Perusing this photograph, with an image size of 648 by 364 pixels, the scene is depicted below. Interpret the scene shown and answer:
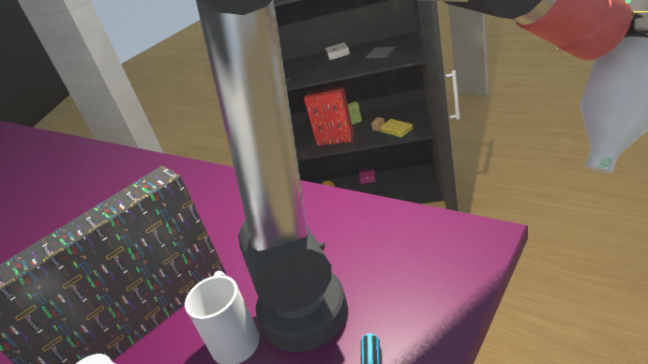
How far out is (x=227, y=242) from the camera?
0.798 metres

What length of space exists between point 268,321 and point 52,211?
0.692 m

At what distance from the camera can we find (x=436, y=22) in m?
1.296

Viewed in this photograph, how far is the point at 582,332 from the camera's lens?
144.6 centimetres

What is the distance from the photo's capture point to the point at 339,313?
595 millimetres

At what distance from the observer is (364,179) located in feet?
7.349

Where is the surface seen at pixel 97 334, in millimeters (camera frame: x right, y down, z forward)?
(-297, 201, 615)

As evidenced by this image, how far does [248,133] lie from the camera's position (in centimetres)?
45.3

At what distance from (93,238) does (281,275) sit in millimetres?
244

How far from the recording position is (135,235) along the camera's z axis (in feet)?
2.008

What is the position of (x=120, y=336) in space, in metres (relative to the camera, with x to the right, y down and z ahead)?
(-0.277, 0.210, 0.639)

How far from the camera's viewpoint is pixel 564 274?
1622mm

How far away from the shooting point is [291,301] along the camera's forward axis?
1.806 ft

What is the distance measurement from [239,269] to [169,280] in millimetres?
112

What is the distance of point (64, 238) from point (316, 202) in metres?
0.405

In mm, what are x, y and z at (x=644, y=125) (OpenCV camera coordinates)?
(377, -67, 597)

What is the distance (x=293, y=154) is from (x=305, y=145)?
5.025 ft
